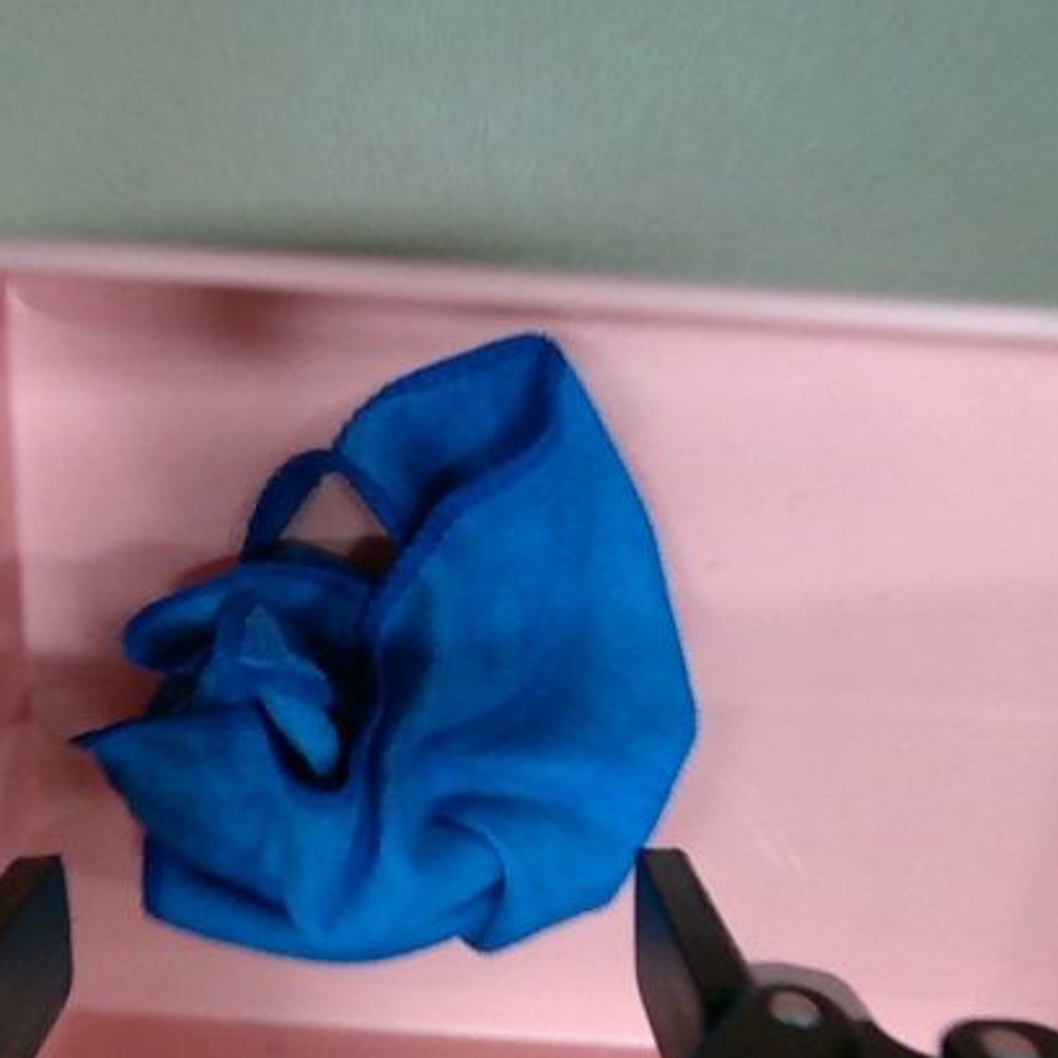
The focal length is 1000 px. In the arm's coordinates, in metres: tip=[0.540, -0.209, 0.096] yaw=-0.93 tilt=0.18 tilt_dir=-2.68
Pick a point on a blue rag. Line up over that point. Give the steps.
Blue rag: at (425, 751)
Spot straight below the gripper: (375, 689)
Gap right in the picture ≈ 0.011 m
Gap up in the picture ≈ -0.015 m
Picture right, in the arm's axes = (cos(yaw), sin(yaw)) = (cos(-0.93), sin(-0.93)) = (0.598, -0.802)
Picture up, in the arm's axes = (-sin(yaw), cos(yaw)) = (0.802, 0.598)
Move = gap right · picture right + gap up · picture up = 0.011 · (0.598, -0.802) + (-0.015) · (0.802, 0.598) = (-0.005, -0.018) m
Target = tip + move = (0.540, -0.209) + (-0.005, -0.018) = (0.535, -0.227) m
Length of the move = √((-0.005)² + (-0.018)²) = 0.019 m
Lined up to begin with (within 0.02 m)? 0.019 < 0.02, so yes
